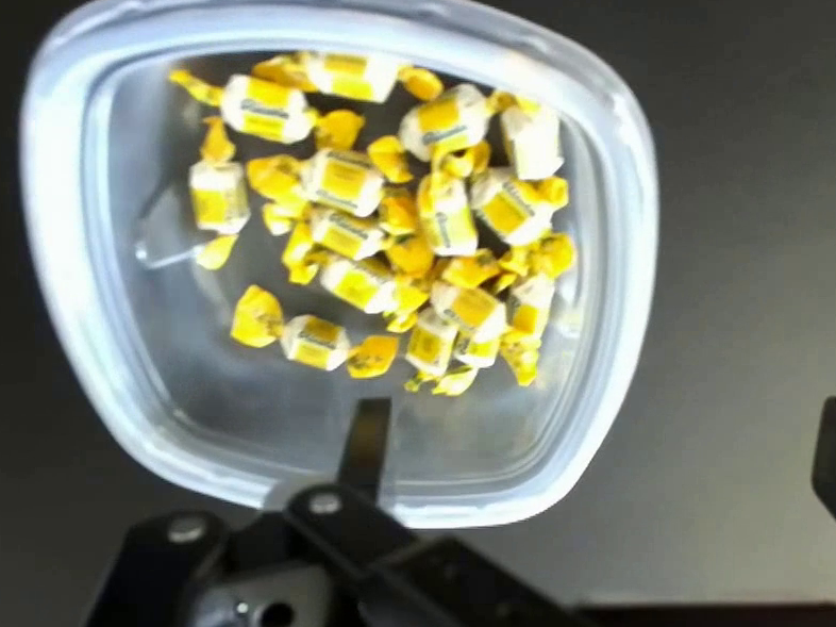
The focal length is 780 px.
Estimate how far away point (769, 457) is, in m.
0.33
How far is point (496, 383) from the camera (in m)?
0.30
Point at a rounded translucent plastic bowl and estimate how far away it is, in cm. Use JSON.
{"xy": [227, 416], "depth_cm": 30.7}
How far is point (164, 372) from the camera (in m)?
0.29
